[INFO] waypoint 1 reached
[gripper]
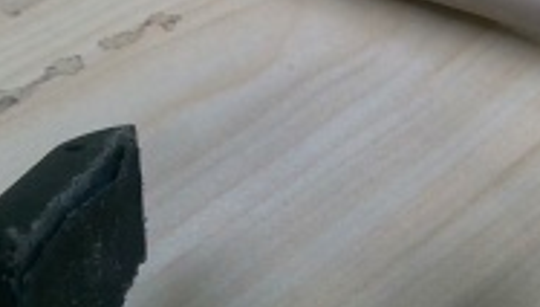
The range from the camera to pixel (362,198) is 12.6 centimeters.
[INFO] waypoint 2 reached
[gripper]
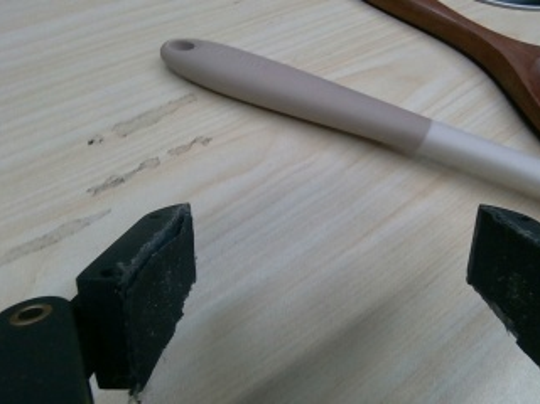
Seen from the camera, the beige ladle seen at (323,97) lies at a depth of 15.5 centimeters.
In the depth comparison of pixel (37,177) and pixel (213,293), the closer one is pixel (213,293).
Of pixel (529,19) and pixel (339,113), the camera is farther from pixel (529,19).
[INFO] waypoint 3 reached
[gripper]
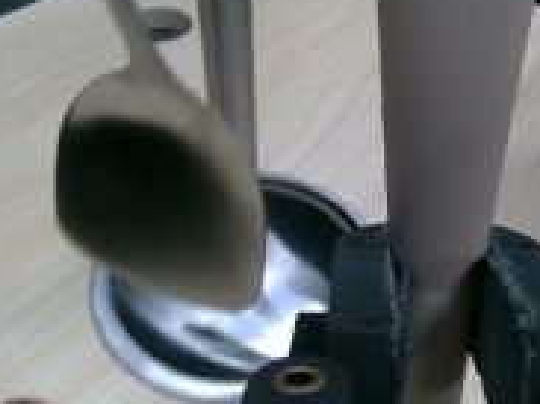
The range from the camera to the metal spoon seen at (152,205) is 21.8 centimeters.
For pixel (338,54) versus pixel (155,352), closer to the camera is pixel (155,352).
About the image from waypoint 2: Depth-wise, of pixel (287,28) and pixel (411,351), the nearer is pixel (411,351).
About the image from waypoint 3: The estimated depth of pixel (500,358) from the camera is 8.0 centimeters.
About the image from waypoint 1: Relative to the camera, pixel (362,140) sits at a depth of 13.1 centimeters.
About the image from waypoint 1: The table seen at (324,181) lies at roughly 12.7 centimeters from the camera.
